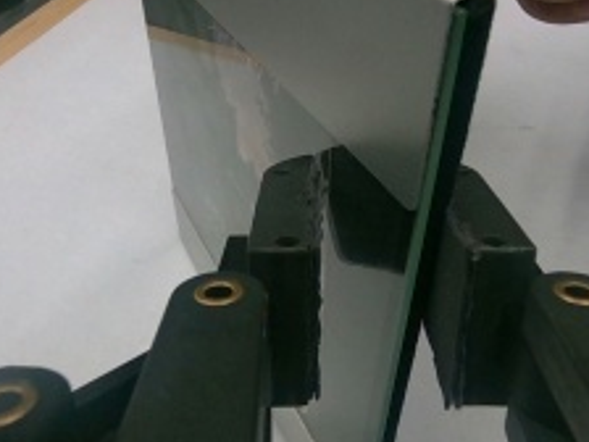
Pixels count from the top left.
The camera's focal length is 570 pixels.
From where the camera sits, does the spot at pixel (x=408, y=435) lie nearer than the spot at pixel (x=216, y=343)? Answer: no
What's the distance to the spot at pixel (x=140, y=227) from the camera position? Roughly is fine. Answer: 28 centimetres
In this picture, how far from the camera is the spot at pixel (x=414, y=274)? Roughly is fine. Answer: 9 centimetres
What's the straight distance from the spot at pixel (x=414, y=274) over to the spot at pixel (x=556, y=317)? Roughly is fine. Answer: 2 centimetres
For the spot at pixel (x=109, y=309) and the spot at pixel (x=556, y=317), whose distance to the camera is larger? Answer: the spot at pixel (x=109, y=309)
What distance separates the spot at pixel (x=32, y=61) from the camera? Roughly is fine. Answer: 43 centimetres
